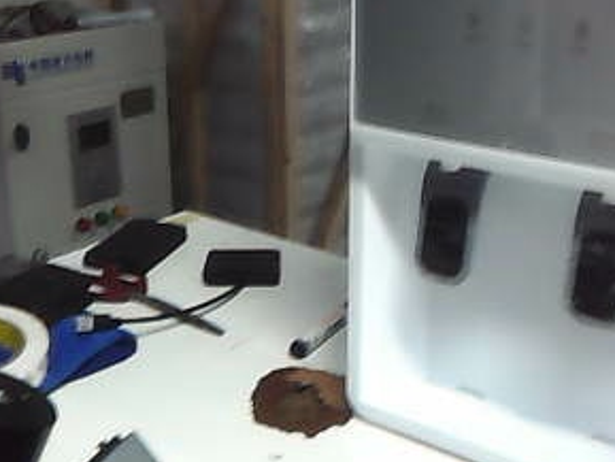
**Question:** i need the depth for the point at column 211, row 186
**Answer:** 101.7 in.

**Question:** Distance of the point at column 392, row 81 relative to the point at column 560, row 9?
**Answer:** 4.4 in.

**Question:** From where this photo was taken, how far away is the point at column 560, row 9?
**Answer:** 19.9 in.

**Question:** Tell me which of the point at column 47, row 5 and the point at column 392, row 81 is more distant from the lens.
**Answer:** The point at column 47, row 5.

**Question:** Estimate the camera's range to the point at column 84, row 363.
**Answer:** 30.1 in.

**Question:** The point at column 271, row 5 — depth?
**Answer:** 89.9 in.

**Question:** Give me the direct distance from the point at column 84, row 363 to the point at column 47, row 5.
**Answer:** 69.3 in.

